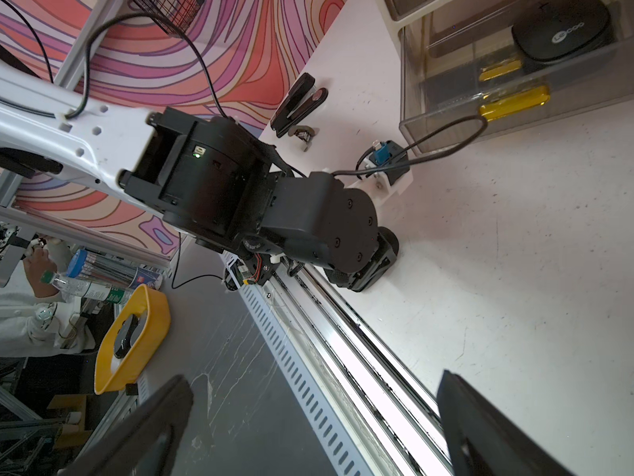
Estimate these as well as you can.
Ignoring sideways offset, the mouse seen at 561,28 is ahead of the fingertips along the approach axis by 0.233m.
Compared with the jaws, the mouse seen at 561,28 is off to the right.
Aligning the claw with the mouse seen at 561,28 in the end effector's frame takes 0.219m to the right and 0.138m up.
